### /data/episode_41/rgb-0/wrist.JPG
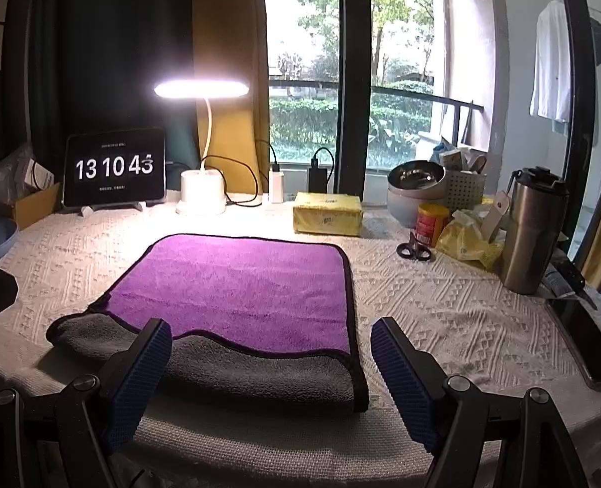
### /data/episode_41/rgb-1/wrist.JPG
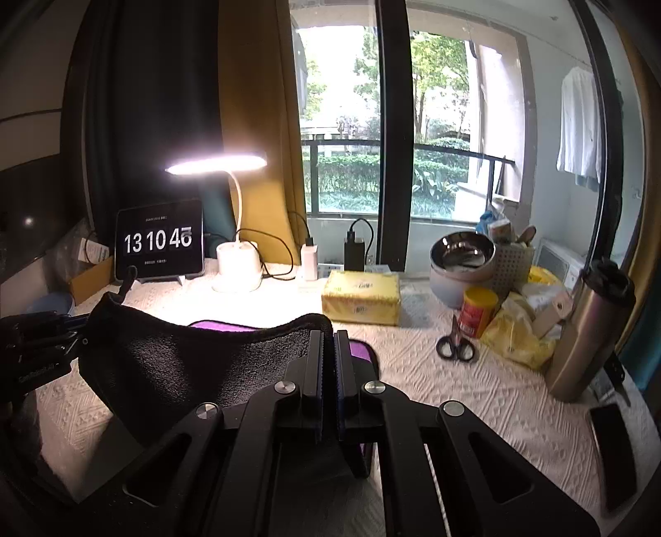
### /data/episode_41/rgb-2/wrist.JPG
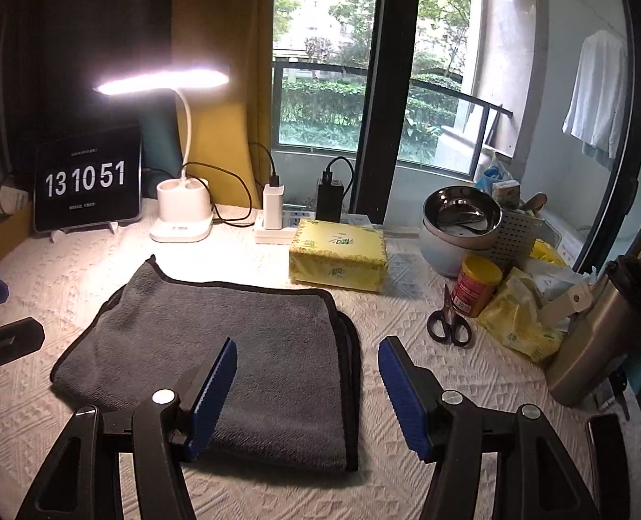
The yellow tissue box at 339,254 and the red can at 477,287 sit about 18 centimetres from each other.
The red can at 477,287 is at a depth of 31 centimetres.
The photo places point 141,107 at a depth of 38 centimetres.
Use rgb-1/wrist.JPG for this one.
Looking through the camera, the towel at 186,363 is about 14 centimetres away.
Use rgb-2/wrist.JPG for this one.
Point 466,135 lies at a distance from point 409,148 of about 53 centimetres.
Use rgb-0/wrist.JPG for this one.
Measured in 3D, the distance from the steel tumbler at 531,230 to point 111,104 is 86 centimetres.
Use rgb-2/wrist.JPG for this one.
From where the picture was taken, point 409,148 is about 225 centimetres away.
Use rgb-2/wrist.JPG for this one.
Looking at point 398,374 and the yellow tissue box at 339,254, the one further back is the yellow tissue box at 339,254.
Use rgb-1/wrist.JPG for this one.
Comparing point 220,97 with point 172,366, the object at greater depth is point 220,97.
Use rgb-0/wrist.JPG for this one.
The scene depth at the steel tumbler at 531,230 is 33 centimetres.
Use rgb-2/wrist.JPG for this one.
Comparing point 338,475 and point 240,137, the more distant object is point 240,137.
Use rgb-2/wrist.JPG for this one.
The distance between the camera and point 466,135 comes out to 200 centimetres.
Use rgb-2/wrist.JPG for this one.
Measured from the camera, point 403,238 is 49 centimetres away.
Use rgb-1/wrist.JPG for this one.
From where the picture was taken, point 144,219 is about 49 centimetres away.
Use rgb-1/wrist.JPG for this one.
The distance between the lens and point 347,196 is 208 centimetres.
